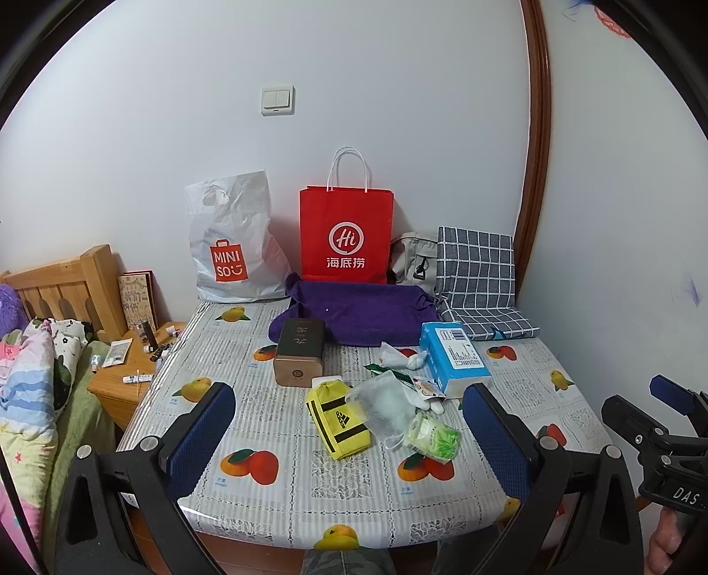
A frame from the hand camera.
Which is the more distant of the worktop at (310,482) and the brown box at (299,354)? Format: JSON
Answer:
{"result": "brown box"}
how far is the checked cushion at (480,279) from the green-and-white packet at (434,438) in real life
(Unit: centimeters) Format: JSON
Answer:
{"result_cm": 48.3}
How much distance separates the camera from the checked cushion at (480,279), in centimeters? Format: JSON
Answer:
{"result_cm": 67.4}
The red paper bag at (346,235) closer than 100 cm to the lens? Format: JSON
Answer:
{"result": true}
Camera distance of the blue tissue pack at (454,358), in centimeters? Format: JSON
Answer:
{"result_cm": 44.2}
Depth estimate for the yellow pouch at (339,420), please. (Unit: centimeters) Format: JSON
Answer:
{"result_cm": 35.5}
